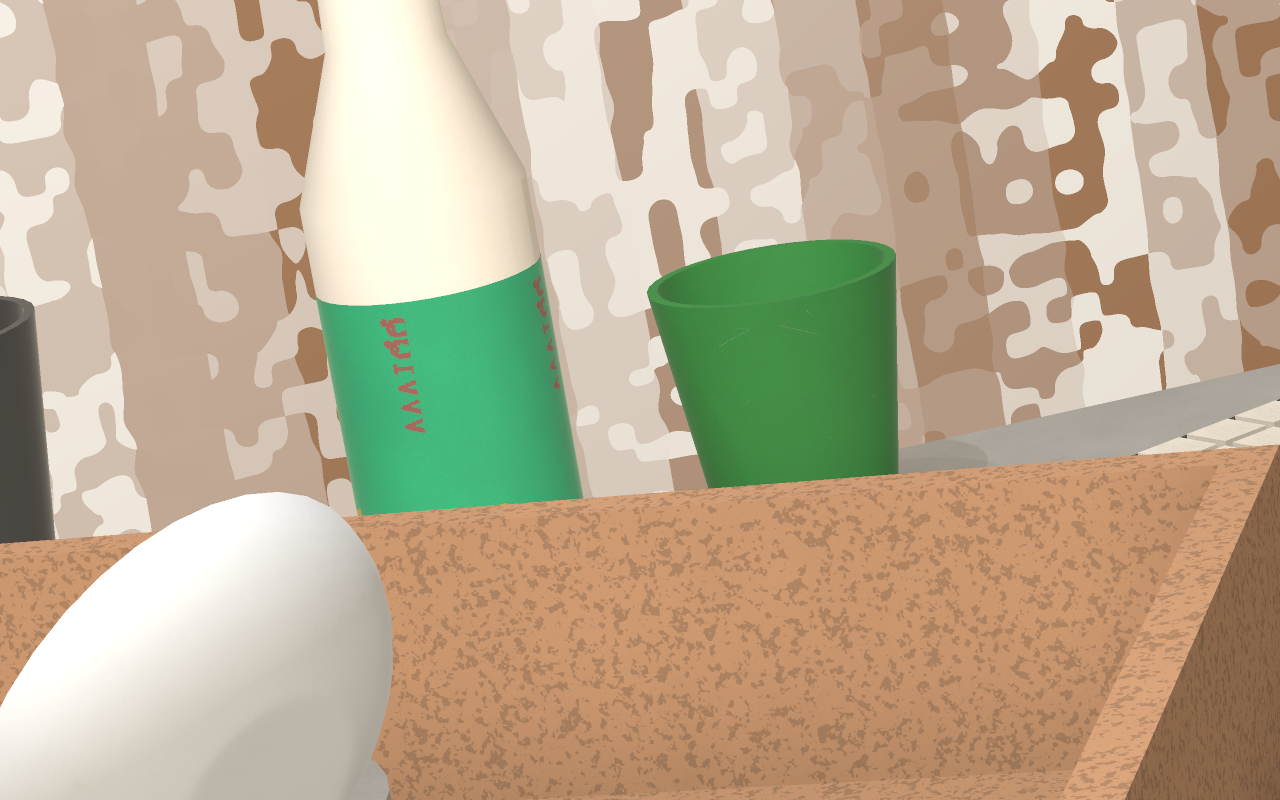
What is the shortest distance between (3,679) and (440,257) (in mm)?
154

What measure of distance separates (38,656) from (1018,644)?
0.284 meters

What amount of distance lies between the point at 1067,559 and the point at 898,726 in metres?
0.060

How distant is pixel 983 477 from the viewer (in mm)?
930

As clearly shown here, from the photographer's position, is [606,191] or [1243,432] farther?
[606,191]

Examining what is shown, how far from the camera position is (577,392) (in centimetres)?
151.0

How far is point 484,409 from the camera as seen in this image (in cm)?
103.5

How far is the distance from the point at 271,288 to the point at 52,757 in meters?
0.751

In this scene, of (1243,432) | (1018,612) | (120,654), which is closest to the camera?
(120,654)

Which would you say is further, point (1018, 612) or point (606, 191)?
point (606, 191)

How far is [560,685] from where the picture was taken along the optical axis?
97.2 cm

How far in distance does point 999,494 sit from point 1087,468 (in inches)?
0.83

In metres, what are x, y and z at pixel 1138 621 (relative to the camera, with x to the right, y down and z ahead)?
(0.115, 0.051, 0.926)

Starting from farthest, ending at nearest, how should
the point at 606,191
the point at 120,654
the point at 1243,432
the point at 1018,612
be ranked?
1. the point at 606,191
2. the point at 1243,432
3. the point at 1018,612
4. the point at 120,654

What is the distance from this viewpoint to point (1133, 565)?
36.31 inches

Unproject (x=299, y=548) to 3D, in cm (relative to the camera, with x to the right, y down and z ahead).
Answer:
(-6.4, 2.8, 75.8)

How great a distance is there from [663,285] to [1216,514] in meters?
0.314

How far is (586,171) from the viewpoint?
1493mm

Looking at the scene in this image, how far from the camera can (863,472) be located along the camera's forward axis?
1139 mm

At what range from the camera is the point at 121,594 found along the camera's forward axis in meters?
0.735

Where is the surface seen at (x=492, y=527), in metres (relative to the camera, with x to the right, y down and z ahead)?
(-0.036, 0.031, 0.965)

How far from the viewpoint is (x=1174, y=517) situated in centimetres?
91.6
